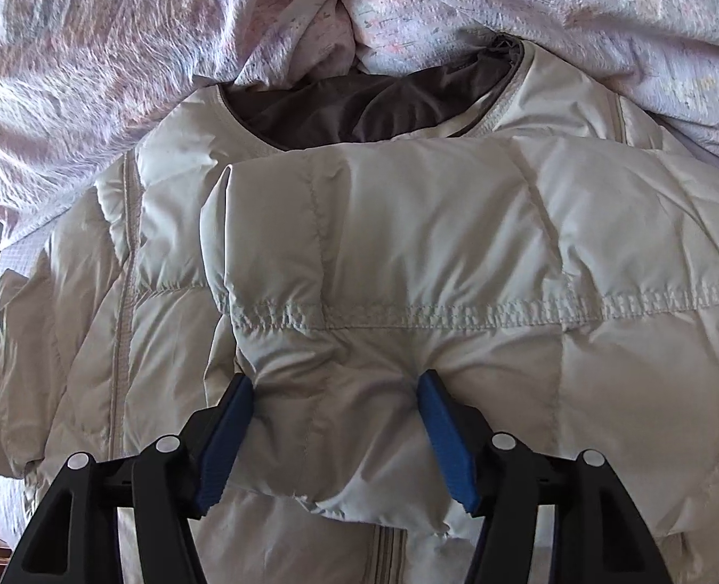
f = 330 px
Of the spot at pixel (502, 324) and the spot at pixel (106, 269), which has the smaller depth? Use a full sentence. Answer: Weighing the spot at pixel (502, 324) against the spot at pixel (106, 269) for camera distance, the nearer is the spot at pixel (502, 324).
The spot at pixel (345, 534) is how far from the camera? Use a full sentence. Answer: The distance between the lens and the spot at pixel (345, 534) is 108 millimeters.
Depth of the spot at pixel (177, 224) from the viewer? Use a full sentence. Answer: The spot at pixel (177, 224) has a depth from the camera of 157 millimeters.
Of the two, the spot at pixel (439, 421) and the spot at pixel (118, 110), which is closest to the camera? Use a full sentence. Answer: Between the spot at pixel (439, 421) and the spot at pixel (118, 110), the one that comes first in depth is the spot at pixel (439, 421).
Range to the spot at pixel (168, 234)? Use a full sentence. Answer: The spot at pixel (168, 234) has a depth from the camera of 158 millimeters.
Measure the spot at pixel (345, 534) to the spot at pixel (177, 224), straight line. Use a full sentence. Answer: The straight-line distance between the spot at pixel (345, 534) and the spot at pixel (177, 224) is 174 millimeters.
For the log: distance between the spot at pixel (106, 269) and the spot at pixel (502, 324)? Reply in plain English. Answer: Straight-line distance, the spot at pixel (106, 269) to the spot at pixel (502, 324): 225 millimeters.
